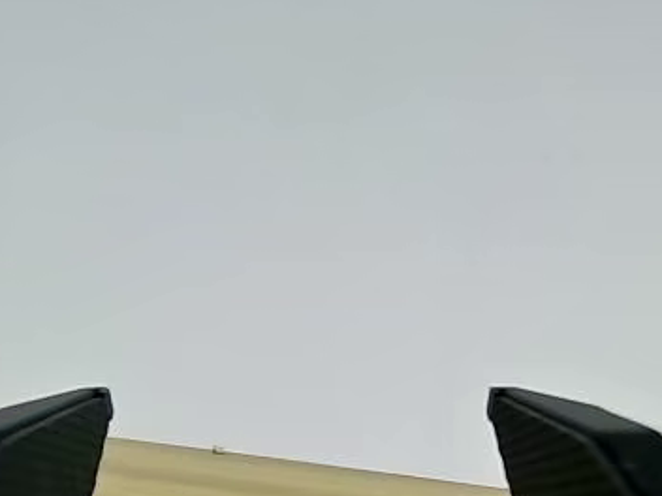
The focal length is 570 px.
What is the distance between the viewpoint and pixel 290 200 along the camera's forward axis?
781 millimetres

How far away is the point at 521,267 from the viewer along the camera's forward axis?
746mm

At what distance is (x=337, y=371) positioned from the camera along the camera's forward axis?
30.04 inches

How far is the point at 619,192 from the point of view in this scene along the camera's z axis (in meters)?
0.74

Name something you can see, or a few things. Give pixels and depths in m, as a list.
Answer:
- pale wall [303, 87]: 0.785 m

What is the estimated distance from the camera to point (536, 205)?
0.75 meters

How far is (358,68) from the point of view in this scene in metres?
0.78

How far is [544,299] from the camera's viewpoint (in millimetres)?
742

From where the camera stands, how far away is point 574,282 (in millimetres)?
739

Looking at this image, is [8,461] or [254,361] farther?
[254,361]

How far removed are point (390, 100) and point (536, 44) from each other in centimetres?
18.3

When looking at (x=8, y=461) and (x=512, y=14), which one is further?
(x=512, y=14)

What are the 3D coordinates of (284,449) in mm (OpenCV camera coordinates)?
(-64, 282, 765)

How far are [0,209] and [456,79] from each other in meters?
0.65

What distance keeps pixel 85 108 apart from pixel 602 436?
0.86 metres

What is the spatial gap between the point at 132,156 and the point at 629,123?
0.63m

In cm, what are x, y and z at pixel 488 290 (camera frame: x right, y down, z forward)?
(20.3, 5.6, 74.9)
